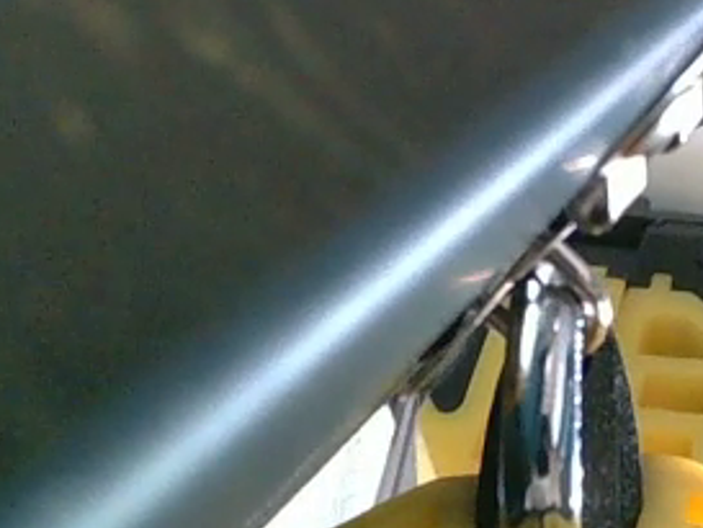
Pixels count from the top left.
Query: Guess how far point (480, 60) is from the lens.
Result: 0.059 m
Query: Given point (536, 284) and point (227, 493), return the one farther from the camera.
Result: point (536, 284)
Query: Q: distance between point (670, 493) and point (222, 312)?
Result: 0.051 m
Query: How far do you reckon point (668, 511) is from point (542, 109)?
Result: 0.039 m
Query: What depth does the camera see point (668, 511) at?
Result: 0.081 m
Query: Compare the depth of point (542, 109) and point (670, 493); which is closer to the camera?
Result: point (542, 109)
